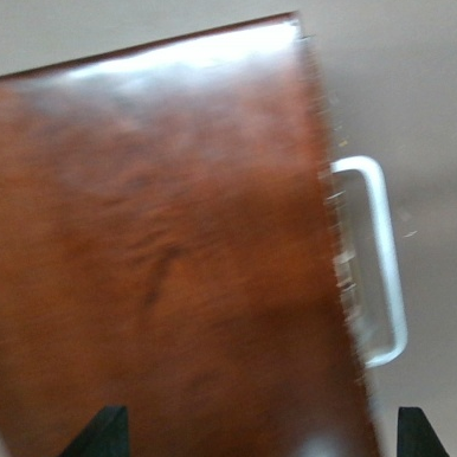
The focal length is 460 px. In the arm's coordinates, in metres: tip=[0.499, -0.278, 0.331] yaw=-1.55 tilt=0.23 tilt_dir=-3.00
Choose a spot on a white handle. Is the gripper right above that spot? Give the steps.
White handle: at (364, 165)
Where the gripper would land: (269, 280)
Offset right in the image ≈ 0.095 m
Offset up in the image ≈ 0.039 m
Image right, in the arm's axes = (cos(yaw), sin(yaw)) = (cos(-1.55), sin(-1.55)) = (0.021, -1.000)
Image up, in the arm's axes = (-sin(yaw), cos(yaw)) = (1.000, 0.021)
Move = offset right · image right + offset up · image up = 0.095 · (0.021, -1.000) + 0.039 · (1.000, 0.021) = (0.041, -0.094) m
Target = tip + move = (0.499, -0.278) + (0.041, -0.094) = (0.540, -0.372) m
Distance to move = √(0.041² + (-0.094)²) = 0.103 m
Lined up (within 0.02 m)? 0.103 ≥ 0.02, so no
